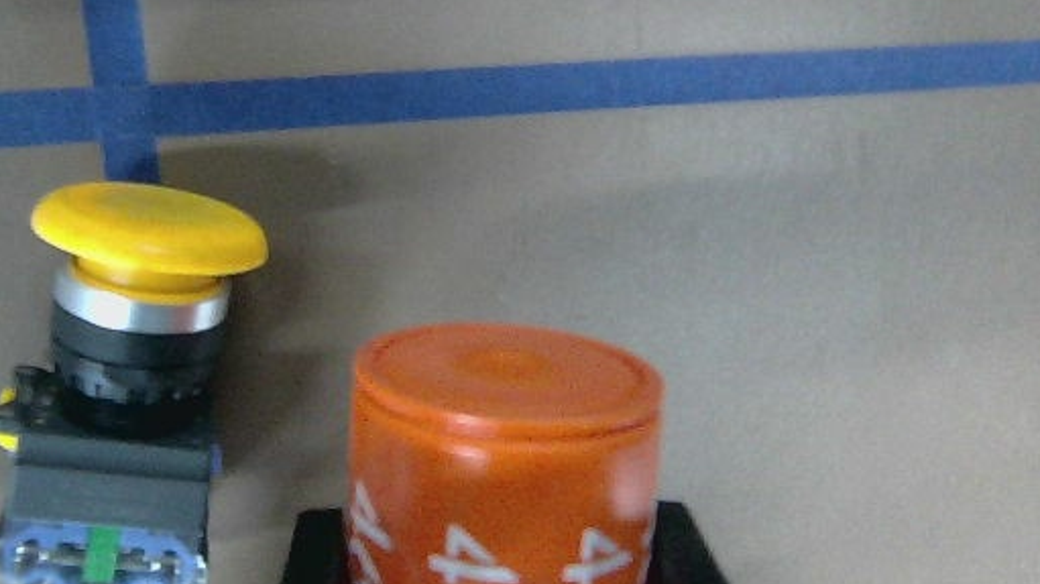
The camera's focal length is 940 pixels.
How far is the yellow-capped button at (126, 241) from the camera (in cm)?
15.4
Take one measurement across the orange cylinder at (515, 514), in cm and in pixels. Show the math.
Real span ≈ 4.4 cm
Edge pixels: (349, 506), (652, 522)
Span in the image = √((652 - 349)² + (522 - 506)²) = 303 px
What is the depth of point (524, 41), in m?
0.20
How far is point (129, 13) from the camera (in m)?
0.18
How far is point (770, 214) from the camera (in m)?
0.22
